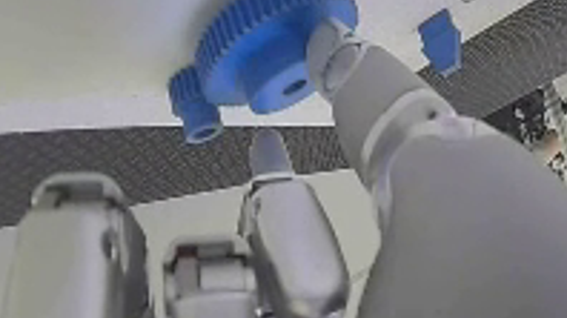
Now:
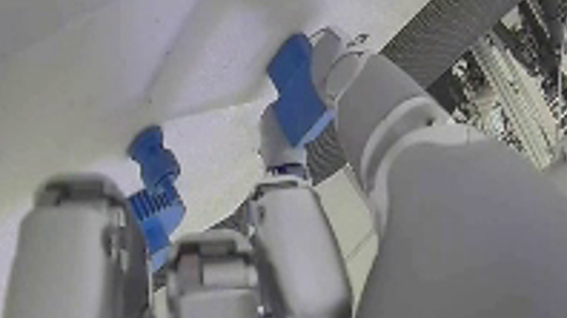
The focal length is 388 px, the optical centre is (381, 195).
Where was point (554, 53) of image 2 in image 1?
out of view
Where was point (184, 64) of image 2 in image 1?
out of view
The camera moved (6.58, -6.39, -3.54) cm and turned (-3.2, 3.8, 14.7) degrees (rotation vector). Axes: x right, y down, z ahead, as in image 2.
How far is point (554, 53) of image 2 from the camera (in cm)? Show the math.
In image 1: out of view, so can't triangulate
Estimated depth ~ 69.1 cm
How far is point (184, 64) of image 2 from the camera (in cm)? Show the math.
In image 1: out of view, so can't triangulate
Estimated depth ~ 10.4 cm
